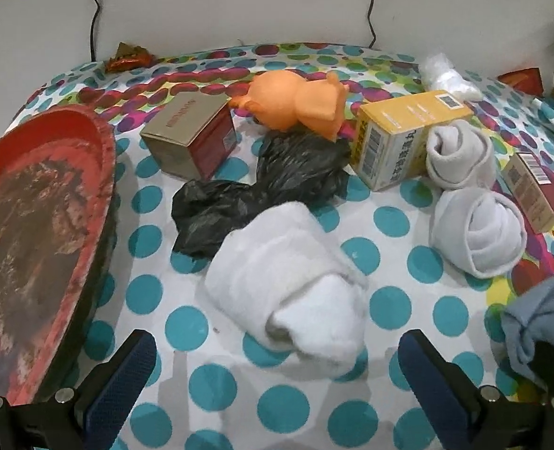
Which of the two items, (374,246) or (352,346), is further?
(374,246)

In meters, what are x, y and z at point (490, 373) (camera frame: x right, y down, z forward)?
(0.119, 0.080, 0.113)

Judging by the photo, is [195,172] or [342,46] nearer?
[195,172]

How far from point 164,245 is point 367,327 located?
4.91 inches

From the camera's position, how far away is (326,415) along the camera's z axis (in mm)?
112

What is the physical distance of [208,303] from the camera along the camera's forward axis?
146 mm

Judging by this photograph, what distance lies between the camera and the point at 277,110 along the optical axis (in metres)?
0.188

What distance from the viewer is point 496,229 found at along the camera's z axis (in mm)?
116

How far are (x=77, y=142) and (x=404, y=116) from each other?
28.5 centimetres

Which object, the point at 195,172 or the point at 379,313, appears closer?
the point at 379,313

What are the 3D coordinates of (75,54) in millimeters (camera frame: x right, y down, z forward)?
(-300, -264, 301)

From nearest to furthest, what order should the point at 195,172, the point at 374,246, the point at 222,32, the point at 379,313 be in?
1. the point at 379,313
2. the point at 374,246
3. the point at 195,172
4. the point at 222,32

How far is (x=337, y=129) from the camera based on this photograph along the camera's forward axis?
18.7 centimetres

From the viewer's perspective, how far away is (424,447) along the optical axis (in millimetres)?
97

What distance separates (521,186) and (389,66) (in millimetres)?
201

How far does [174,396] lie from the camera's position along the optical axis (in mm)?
119

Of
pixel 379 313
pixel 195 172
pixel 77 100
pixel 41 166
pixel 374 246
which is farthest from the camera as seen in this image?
pixel 77 100

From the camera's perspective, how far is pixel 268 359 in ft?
0.424

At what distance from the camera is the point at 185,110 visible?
0.168m

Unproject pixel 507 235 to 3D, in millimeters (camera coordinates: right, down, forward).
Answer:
(119, 3, 115)

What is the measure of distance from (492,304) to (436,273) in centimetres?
4.4

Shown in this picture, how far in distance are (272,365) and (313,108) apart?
0.155m

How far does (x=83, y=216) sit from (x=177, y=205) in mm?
102
